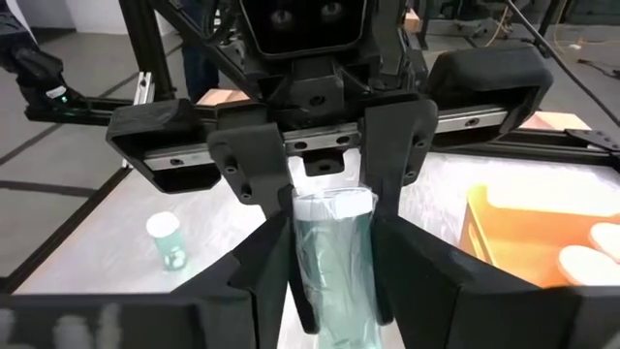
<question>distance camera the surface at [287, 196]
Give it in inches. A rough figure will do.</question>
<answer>5 inches.</answer>
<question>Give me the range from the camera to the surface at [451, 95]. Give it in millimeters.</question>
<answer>139 millimeters.</answer>
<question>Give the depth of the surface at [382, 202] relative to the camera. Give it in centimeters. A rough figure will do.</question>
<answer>12 centimeters.</answer>
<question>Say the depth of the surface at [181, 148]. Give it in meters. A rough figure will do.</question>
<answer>0.15 meters.</answer>
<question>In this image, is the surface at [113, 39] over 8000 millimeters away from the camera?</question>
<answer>No.</answer>
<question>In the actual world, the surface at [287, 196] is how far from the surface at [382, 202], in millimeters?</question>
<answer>37 millimeters.</answer>
